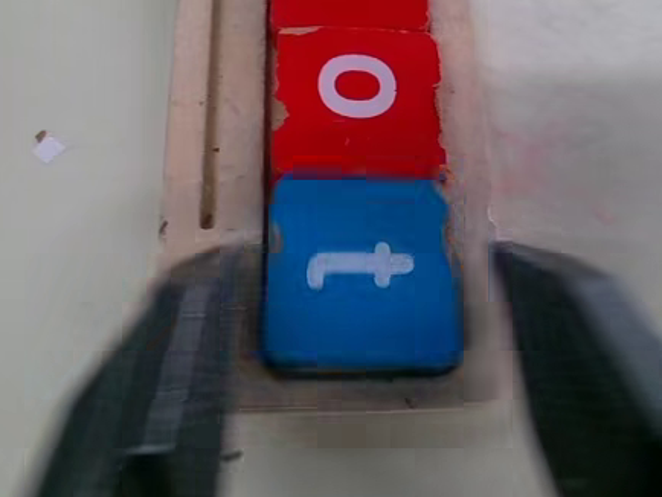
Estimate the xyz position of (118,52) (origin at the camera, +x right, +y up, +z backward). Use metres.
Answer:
(-0.046, 0.042, -0.126)

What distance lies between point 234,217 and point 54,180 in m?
0.039

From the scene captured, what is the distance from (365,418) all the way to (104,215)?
2.43 inches

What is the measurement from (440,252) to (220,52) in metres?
0.055

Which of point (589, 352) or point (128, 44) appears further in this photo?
point (128, 44)

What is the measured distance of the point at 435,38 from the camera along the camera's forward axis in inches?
4.09

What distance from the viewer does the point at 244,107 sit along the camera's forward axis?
0.355 feet

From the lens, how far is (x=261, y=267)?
0.103 m

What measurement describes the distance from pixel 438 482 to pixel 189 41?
0.291 feet

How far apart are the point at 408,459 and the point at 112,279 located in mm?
61

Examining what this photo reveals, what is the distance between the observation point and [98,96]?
122 mm

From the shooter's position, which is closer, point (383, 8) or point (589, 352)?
point (589, 352)

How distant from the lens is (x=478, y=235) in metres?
0.107

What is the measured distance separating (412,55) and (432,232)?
0.101 feet

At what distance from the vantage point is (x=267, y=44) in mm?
112

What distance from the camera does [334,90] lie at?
0.327ft

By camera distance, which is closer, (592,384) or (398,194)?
(592,384)

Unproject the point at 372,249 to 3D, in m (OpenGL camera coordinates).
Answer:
(0.007, 0.000, -0.097)

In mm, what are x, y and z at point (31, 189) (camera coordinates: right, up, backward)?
(-59, 12, -115)

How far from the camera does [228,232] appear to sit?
10.7 cm

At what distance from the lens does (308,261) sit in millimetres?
95
